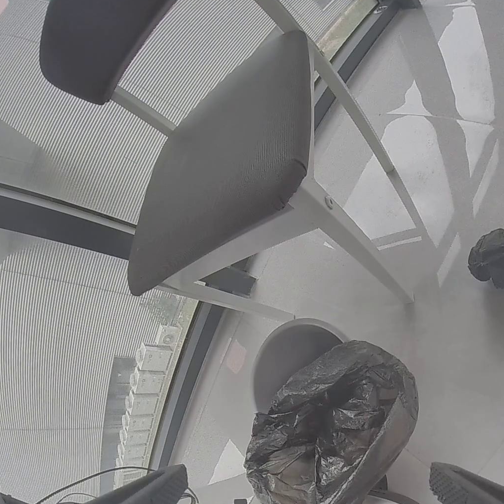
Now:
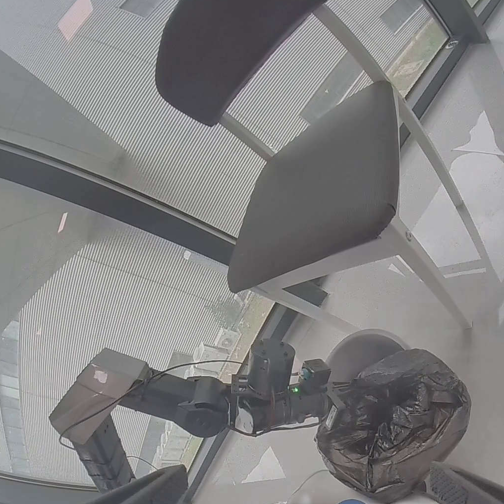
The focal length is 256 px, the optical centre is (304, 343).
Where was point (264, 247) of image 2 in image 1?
[161, 236]
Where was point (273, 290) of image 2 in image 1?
[185, 285]
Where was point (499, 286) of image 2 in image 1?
[436, 254]
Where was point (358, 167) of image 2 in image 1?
[261, 123]
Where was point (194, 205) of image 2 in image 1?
[95, 198]
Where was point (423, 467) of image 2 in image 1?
[378, 468]
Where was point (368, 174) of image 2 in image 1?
[273, 128]
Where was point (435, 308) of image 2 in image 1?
[372, 283]
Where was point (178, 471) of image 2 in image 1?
on the gripper
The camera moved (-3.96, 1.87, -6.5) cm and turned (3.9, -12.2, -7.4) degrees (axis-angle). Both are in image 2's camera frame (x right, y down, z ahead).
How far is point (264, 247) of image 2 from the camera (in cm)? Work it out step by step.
Same point in image 1: (161, 236)
Lens distortion: too large to triangulate
Depth by eye ≈ 42.0 cm
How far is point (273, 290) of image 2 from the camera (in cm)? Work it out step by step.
Same point in image 1: (185, 285)
Lens distortion: too large to triangulate
Depth by eye ≈ 54.2 cm
